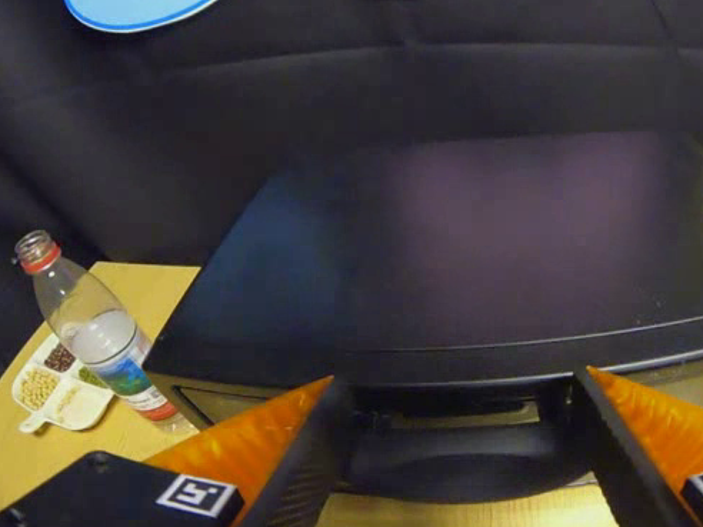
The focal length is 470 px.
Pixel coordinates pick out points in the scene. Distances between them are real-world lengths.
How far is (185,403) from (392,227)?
0.438 ft

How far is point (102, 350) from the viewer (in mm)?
283

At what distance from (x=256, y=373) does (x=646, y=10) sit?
0.56 m

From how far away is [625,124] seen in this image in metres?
0.48

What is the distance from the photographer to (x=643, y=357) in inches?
5.19

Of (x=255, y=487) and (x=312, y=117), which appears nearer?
(x=255, y=487)

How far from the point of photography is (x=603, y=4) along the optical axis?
1.257ft

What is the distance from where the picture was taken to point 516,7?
0.40 metres

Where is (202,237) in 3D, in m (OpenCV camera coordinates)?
(-0.210, -0.033, 0.633)

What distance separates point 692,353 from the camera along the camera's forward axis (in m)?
0.13

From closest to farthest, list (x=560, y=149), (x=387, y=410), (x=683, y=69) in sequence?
(x=387, y=410) → (x=560, y=149) → (x=683, y=69)

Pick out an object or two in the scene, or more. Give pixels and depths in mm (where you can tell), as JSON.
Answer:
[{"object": "black toaster oven", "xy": [506, 252], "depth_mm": 193}, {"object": "dark rounded door handle", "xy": [463, 469]}, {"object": "clear plastic bottle", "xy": [95, 326]}]

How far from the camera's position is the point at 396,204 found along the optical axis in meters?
0.24

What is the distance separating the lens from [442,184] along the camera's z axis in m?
0.25

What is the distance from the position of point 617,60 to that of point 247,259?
48.3 centimetres

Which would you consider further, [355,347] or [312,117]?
[312,117]

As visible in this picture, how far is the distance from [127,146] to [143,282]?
0.641 ft

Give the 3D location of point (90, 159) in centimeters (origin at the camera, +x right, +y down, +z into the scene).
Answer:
(-36.8, -13.9, 56.1)
